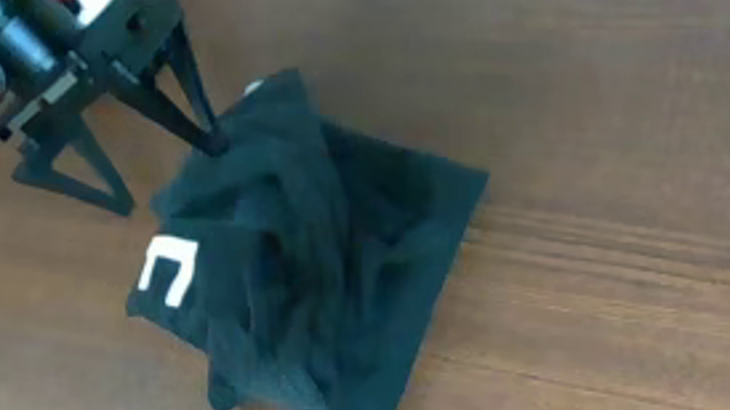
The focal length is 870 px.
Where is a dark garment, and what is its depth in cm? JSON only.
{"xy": [323, 214], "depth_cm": 54.7}
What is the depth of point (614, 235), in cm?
51.3
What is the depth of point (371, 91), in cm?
62.1
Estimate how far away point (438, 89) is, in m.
0.600
